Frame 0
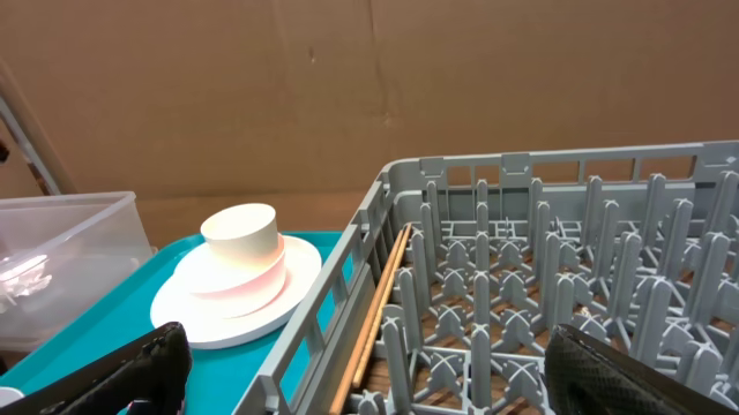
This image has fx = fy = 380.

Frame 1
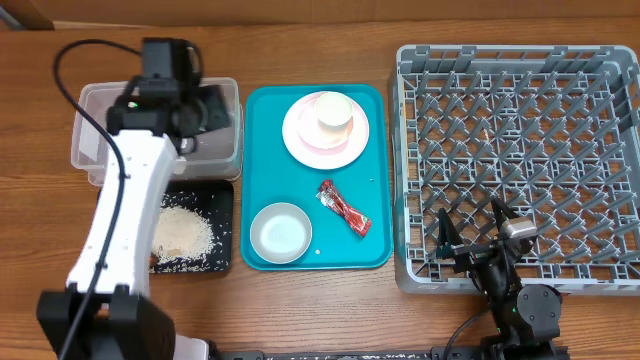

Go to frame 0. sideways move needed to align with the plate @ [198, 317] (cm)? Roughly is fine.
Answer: Left 17 cm.
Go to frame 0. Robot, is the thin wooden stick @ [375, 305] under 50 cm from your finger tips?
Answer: Yes.
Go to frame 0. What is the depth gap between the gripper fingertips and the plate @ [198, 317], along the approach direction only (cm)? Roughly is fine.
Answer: Approx. 22 cm.
